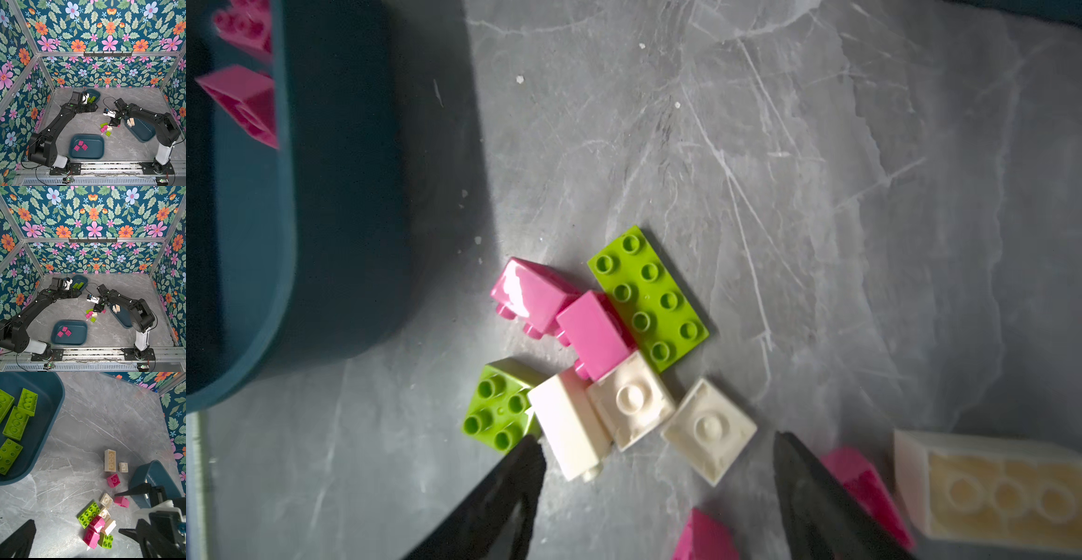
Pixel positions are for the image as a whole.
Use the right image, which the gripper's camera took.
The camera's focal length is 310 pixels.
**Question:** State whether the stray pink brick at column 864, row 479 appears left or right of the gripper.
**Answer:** Right.

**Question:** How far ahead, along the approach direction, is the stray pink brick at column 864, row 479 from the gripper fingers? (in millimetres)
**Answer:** 15 millimetres.

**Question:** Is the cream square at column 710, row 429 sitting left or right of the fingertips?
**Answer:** Right.

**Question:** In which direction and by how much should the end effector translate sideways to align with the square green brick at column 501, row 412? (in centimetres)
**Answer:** 7.1 centimetres left.

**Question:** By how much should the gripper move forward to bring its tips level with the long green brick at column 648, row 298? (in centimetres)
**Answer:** 7.3 centimetres.

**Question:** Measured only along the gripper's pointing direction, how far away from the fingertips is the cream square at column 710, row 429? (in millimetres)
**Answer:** 38 millimetres.

